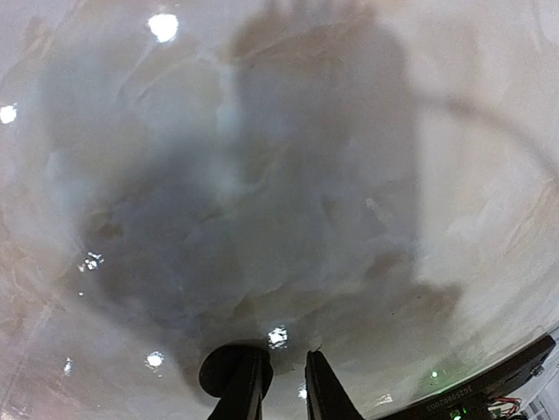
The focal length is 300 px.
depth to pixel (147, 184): 6.6 cm
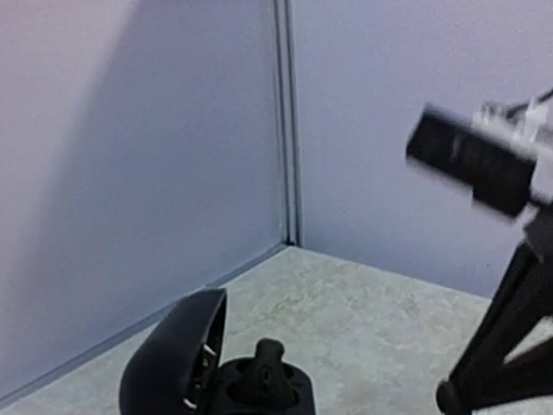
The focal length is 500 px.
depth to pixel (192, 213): 83.5 cm
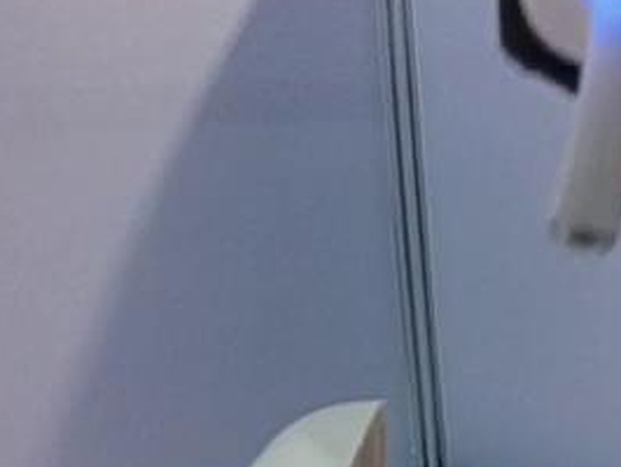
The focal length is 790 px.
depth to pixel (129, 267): 72.4 cm
